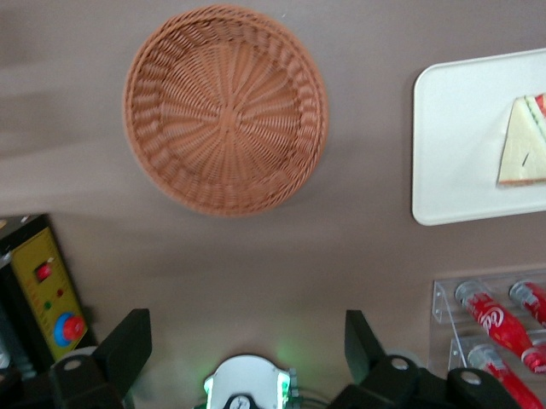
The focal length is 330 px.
> What's the distance to the cream tray at column 452, row 152 from the camera position (cm)? Just the number.
54.8
> How far into the scene is the point at column 335, row 57, counting from the camera (cm)? Just the number.
49.4
> Roughly how far is the point at column 95, row 85 from the cream tray at column 452, row 152 in the actual scene (cm)? Just the number.
58.0
> Distance of the sandwich at column 522, row 144 relative to the reddish-brown wicker basket at column 226, row 108 (cm)? Just the number.
48.1
> i need the depth for the sandwich at column 522, row 144
[cm] Just the number.
53.5
